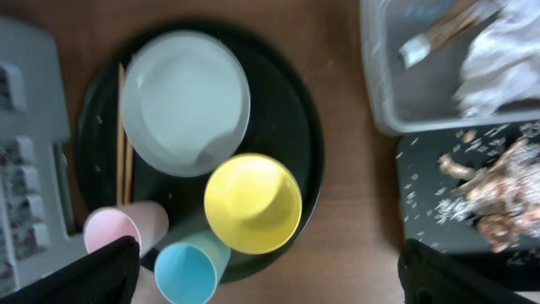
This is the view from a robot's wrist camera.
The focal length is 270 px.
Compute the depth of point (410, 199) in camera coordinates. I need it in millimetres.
339 millimetres
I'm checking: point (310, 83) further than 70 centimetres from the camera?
nope
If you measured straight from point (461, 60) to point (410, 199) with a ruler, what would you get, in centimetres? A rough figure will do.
18 centimetres
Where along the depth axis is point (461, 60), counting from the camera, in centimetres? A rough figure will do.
32 centimetres
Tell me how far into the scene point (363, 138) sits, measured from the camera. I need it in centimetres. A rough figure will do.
35 centimetres
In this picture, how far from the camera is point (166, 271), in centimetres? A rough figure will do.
33 centimetres
